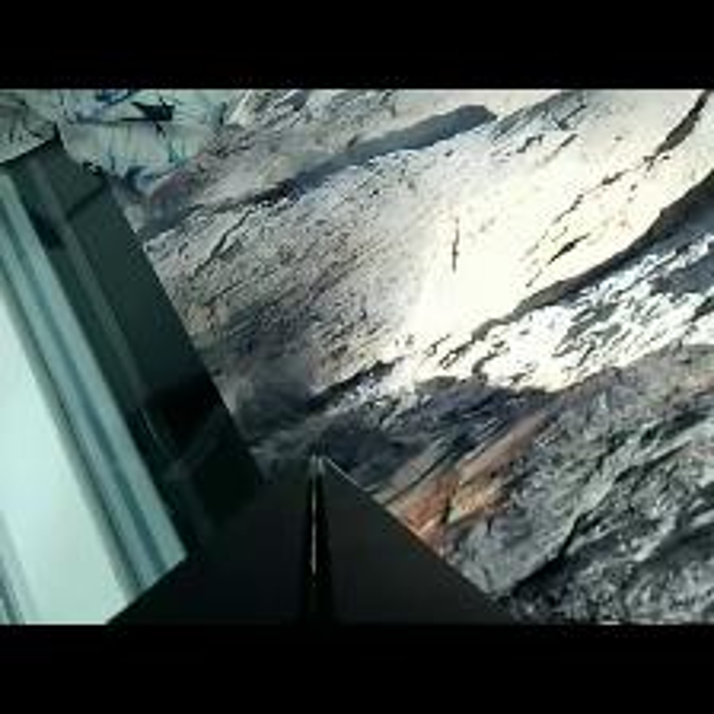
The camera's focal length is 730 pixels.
Can you tell how far the point at <196, 323> is from the camera? Round it. Write numbers in words.
Forty-eight centimetres.
Farther one, the point at <199, 275> or the point at <578, 517>?
The point at <199, 275>.
please estimate depth for the point at <109, 192>
Round it. Write numbers in words.
Fifty-four centimetres.
what is distance of the point at <323, 253> to the camera
Round it. Write numbers in words.
Forty-five centimetres.
